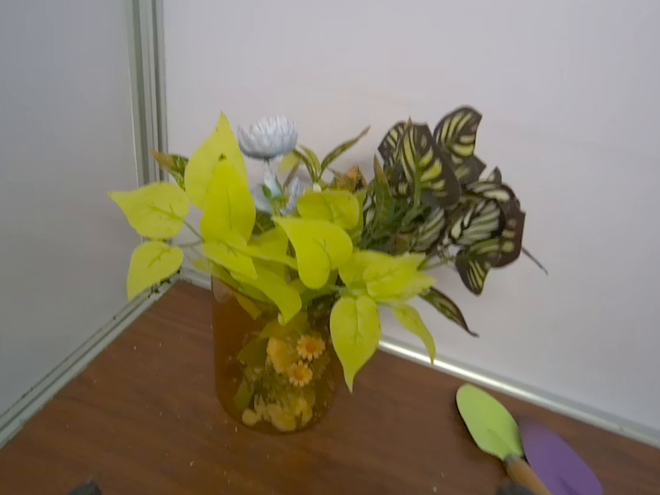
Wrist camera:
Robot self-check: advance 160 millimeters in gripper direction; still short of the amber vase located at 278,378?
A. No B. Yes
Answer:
B. Yes
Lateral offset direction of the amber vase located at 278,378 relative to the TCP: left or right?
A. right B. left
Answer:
B. left
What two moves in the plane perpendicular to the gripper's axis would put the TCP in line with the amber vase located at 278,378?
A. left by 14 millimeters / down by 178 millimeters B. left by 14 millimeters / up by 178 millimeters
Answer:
A. left by 14 millimeters / down by 178 millimeters
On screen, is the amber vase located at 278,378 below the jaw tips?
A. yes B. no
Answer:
B. no
